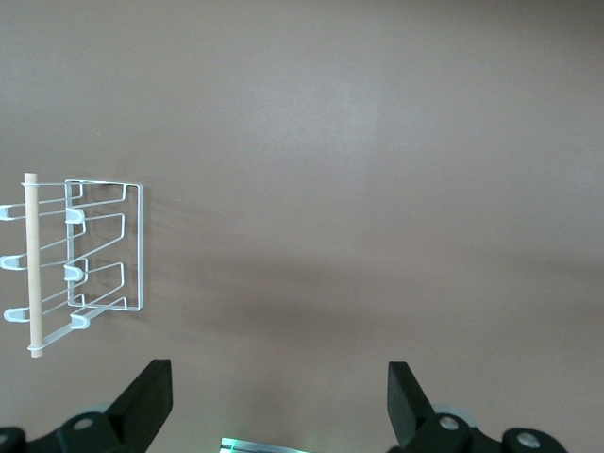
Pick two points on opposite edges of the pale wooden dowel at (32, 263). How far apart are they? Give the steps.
True size ≈ 25.2 cm
Endpoints: (30, 173), (36, 356)
Size in pixels = √((36 − 30)² + (356 − 173)²) = 183 px
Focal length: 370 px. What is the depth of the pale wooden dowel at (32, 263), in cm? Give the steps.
Distance = focal length × true size / size in pixels = 370 × 25.2 / 183 = 51.0 cm
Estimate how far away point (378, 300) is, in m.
0.637
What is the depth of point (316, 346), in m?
0.658
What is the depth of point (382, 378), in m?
0.662
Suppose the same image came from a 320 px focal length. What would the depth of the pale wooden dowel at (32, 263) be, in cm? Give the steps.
Distance = focal length × true size / size in pixels = 320 × 25.2 / 183 = 44.1 cm
